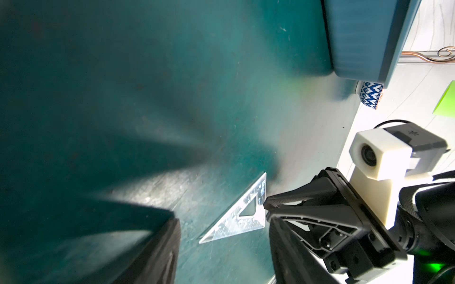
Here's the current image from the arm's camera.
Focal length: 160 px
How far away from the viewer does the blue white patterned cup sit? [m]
Around 0.410 metres
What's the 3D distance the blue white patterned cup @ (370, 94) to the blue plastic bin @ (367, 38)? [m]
Around 0.351 metres
